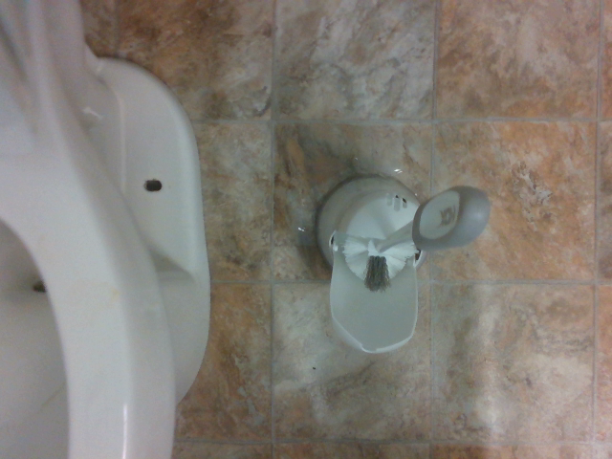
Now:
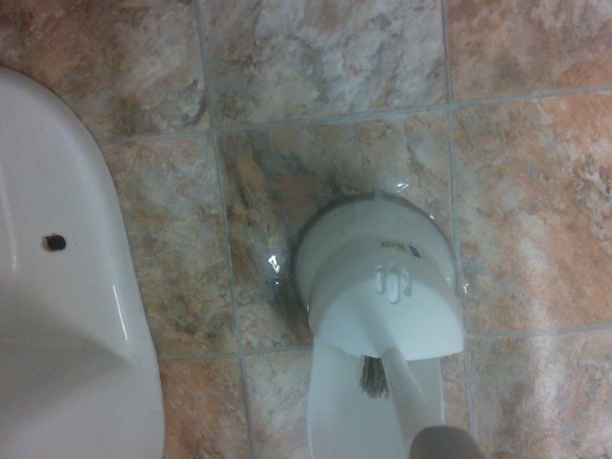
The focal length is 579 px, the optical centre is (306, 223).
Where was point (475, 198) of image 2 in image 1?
[446, 184]
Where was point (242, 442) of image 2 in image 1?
[265, 349]
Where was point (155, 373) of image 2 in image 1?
[209, 290]
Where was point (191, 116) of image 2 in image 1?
[259, 110]
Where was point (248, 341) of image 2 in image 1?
[278, 273]
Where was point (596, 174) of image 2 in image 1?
[527, 175]
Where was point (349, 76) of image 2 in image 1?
[369, 94]
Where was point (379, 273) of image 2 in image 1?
[386, 196]
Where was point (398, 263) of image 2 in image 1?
[398, 194]
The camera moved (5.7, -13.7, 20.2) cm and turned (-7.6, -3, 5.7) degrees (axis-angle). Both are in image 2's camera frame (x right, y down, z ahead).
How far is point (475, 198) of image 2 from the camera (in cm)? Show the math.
Same point in image 1: (446, 184)
Lens distortion: small
Corrected for the turn = (446, 184) rotated by (7.6, 3, -5.7) degrees = (473, 89)
Disparity in y = 89 - 198 = -109 px
Pixels from centre = 89 - 223 = -134 px
Depth = (focal length * move down - pixels from centre * move ahead) / disparity = (579 * (-13.7) - (-134) * 20.2) / (-109) = (-7932.3 - (-2706.8)) / (-109) = -5225.5 / (-109) = 47.9 cm
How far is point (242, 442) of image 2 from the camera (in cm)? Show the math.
Same point in image 1: (265, 349)
Lens distortion: small
Corrected for the turn = (265, 349) rotated by (7.6, 3, -5.7) degrees = (305, 272)
Disparity in y = 272 - 442 = -170 px
Pixels from centre = 272 - 223 = 49 px
Depth = (focal length * move down - pixels from centre * move ahead) / disparity = (579 * (-13.7) - 49 * 20.2) / (-170) = (-7932.3 - 989.8) / (-170) = -8922.1 / (-170) = 52.5 cm
